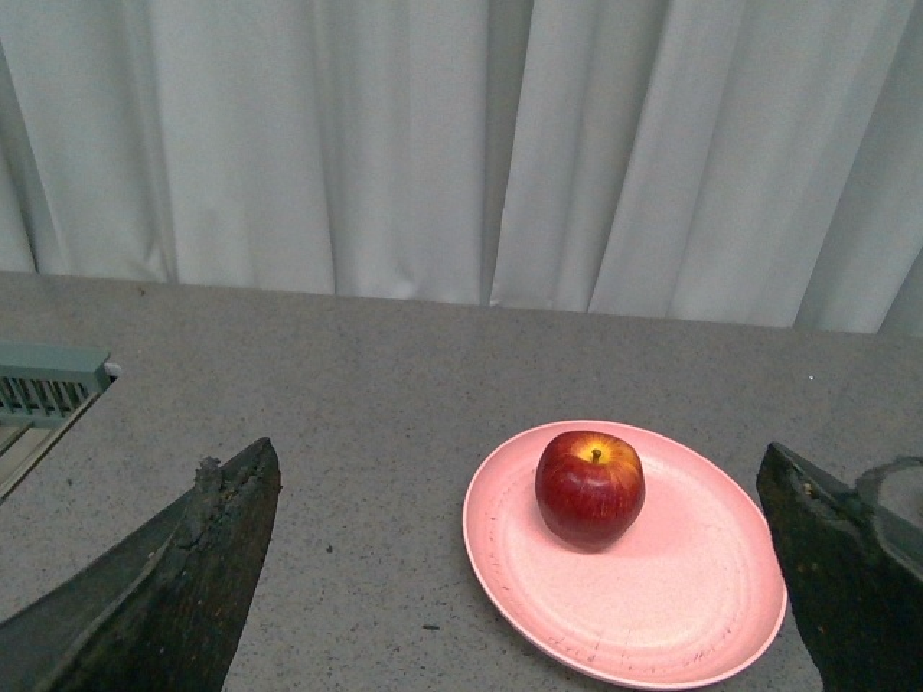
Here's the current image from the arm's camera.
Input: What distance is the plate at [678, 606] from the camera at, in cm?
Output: roughly 38.9 cm
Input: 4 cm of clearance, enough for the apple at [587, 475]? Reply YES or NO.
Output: NO
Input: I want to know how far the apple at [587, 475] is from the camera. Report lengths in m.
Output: roughly 0.395 m
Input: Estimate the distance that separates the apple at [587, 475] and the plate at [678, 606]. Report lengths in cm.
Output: roughly 10.8 cm
